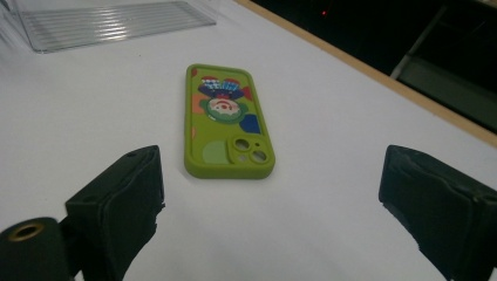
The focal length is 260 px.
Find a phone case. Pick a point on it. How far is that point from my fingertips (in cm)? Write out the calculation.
Where the fingertips would meet: pixel (268, 155), depth ≈ 11.2 cm
Phone case: pixel (229, 149), depth ≈ 21.1 cm
Forward = object depth - fingertip depth = 21.1 - 11.2 = 9.9 cm
Right of the fingertips ≈ -2.4 cm
Down from the fingertips ≈ 0.1 cm
Straight-line distance = √(forward² + right² + down²) = √(9.9² + (-2.4)² + 0.1²) = 10.2 cm
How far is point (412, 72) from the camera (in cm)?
145.7
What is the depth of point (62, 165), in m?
0.180
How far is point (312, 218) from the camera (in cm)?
19.8
